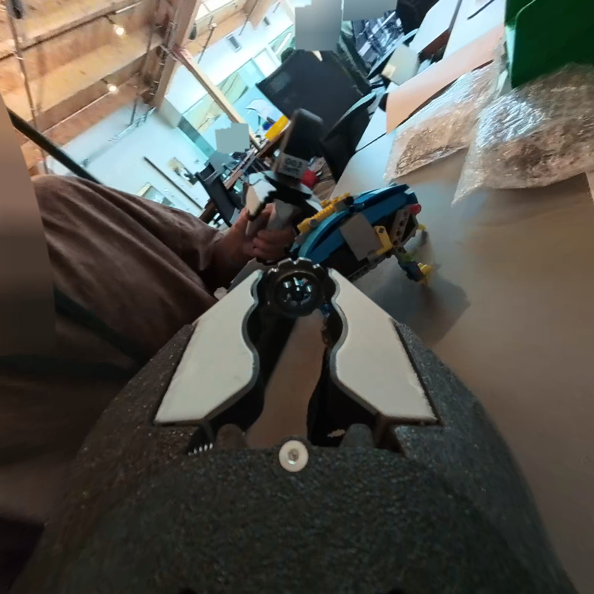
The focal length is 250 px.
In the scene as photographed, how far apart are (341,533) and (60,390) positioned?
0.358 m

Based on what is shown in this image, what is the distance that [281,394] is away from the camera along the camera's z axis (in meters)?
0.281

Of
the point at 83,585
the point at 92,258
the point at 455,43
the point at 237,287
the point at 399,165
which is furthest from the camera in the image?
the point at 455,43

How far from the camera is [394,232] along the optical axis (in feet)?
0.681

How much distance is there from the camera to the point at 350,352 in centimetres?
8.1

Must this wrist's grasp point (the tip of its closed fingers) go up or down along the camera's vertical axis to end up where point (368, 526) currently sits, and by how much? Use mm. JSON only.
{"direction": "down", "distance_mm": 54}

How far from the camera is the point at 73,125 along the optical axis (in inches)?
185.49

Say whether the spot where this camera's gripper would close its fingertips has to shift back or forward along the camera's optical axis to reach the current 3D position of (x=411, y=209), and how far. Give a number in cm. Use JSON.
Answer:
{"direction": "forward", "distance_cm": 5.1}

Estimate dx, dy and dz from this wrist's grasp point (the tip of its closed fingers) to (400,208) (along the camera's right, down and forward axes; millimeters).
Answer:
(87, -58, 54)

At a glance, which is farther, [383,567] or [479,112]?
[479,112]

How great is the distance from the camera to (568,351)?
0.144 m

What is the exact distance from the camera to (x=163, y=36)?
4.526m

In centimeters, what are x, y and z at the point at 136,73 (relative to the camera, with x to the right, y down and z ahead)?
(-321.0, -447.9, 498.7)

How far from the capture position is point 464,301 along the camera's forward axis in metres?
0.203

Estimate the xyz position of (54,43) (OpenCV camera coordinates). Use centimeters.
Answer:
(-328.3, -343.0, 337.5)

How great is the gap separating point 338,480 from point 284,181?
0.351 metres

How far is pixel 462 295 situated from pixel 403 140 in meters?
0.317

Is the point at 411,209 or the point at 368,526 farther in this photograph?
the point at 411,209

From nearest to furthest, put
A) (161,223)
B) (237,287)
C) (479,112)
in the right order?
1. (237,287)
2. (479,112)
3. (161,223)

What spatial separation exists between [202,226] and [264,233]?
195mm

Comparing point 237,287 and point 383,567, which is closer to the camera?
point 383,567

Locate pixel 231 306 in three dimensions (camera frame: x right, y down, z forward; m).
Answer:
(-0.027, 0.004, 0.102)

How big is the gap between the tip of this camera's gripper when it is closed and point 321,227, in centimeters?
7.2

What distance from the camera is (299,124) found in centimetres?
31.2

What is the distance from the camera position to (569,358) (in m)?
0.142

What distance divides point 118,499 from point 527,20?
1.350ft

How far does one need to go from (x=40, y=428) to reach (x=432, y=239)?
1.480ft
